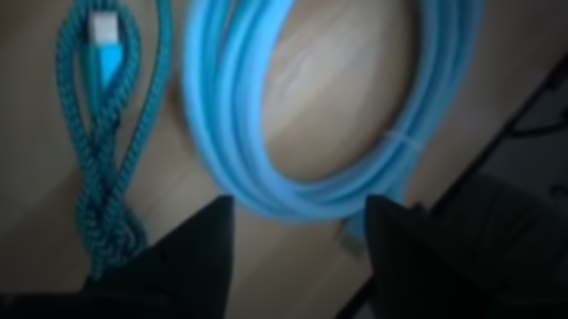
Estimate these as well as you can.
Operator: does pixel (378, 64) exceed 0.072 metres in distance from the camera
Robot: Yes.
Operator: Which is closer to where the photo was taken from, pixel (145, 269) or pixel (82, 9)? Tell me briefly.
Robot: Of pixel (145, 269) and pixel (82, 9), the one in front from the camera's view is pixel (145, 269).
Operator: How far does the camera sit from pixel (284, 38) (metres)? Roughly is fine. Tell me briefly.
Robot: From where the picture was taken, pixel (284, 38) is about 0.13 metres away.
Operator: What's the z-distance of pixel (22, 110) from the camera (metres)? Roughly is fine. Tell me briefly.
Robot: Pixel (22, 110) lies at roughly 0.10 metres from the camera.
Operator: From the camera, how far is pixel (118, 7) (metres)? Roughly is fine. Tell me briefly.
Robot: The estimated depth of pixel (118, 7) from the camera is 0.10 metres.
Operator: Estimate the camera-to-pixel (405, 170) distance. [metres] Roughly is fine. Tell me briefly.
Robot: The estimated depth of pixel (405, 170) from the camera is 0.19 metres.
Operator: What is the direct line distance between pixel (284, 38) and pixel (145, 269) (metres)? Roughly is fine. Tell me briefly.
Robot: distance from pixel (284, 38) to pixel (145, 269) is roughly 0.09 metres
